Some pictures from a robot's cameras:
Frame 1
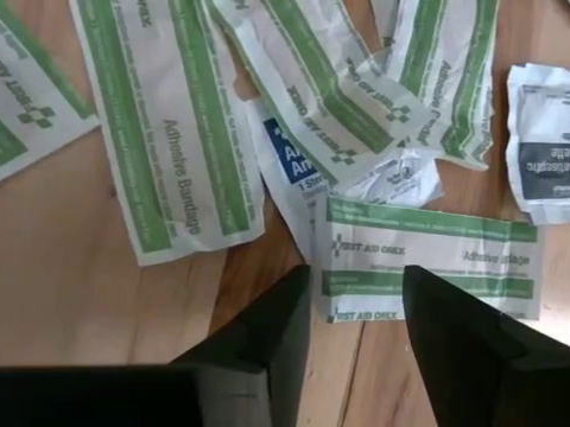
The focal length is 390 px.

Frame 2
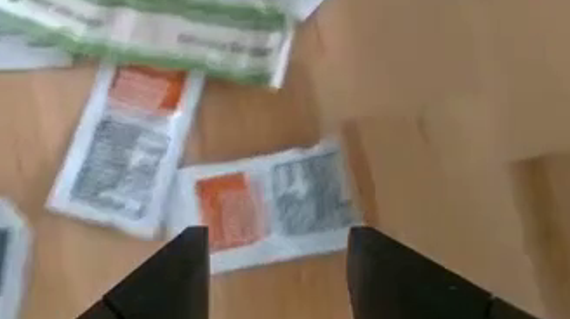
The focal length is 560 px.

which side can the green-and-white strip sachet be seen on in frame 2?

left

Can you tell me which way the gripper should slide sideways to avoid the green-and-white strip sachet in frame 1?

right

